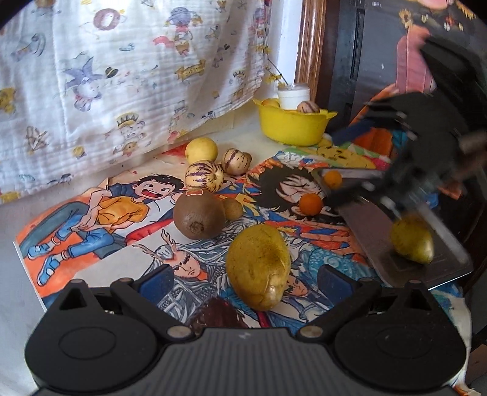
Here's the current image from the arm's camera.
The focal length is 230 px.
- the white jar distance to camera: 49 cm.
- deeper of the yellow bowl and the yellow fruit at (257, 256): The yellow bowl.
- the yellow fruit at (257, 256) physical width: 5 cm.
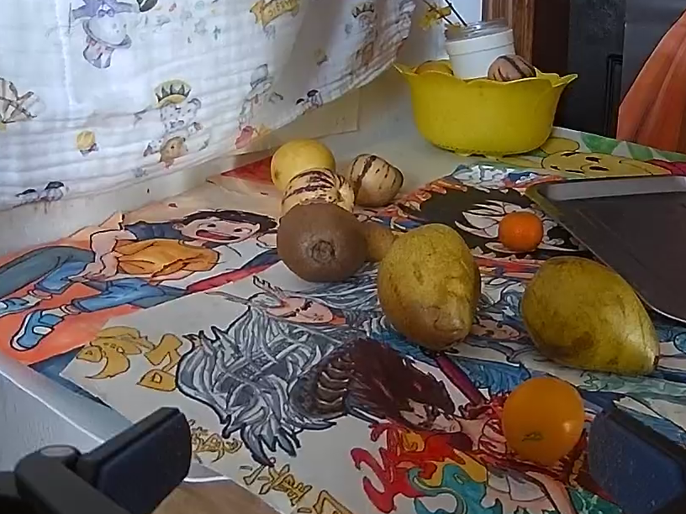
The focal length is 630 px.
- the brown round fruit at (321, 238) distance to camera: 36 cm.
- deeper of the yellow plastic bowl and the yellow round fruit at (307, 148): The yellow plastic bowl.
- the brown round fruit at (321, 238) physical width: 5 cm.
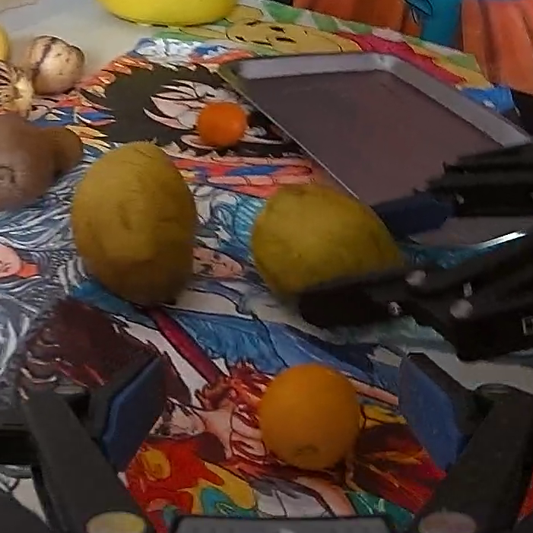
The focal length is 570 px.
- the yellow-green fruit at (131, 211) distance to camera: 21 cm.
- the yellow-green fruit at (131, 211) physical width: 5 cm.
